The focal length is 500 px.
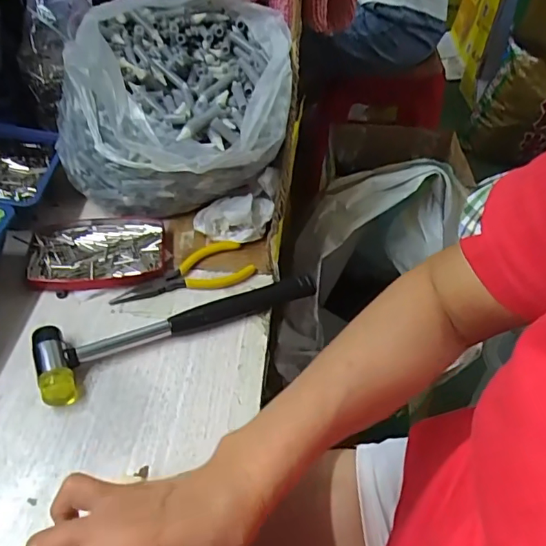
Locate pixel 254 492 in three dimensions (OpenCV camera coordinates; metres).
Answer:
(-0.010, 0.116, 0.268)

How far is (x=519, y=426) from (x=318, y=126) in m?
1.282

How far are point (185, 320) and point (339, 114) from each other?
1.136 m

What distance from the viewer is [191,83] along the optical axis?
0.513 meters

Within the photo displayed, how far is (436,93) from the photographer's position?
4.366 ft

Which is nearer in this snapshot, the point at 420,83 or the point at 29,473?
the point at 29,473

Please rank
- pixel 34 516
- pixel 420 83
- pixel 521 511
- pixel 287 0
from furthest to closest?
pixel 420 83, pixel 287 0, pixel 34 516, pixel 521 511

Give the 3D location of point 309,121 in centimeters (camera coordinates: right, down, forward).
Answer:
(10.1, -41.6, 138.6)

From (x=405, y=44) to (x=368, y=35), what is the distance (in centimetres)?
9.7

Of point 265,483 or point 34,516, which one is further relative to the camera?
point 34,516

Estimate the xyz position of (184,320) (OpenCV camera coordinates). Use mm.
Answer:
(-73, 39, 415)

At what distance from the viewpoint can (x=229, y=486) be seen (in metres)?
0.271

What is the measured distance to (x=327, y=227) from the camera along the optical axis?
665 millimetres

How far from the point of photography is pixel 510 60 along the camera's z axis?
5.508 ft

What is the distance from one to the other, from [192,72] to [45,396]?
343 millimetres

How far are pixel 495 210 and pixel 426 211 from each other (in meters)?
0.448

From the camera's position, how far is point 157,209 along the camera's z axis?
50.0 centimetres

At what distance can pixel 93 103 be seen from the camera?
0.447 meters

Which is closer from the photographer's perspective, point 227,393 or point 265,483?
point 265,483

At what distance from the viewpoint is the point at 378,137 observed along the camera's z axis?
1.245 metres

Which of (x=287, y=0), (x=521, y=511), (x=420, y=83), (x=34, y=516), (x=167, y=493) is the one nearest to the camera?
(x=521, y=511)

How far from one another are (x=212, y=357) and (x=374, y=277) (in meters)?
0.660

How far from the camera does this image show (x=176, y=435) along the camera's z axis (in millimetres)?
358
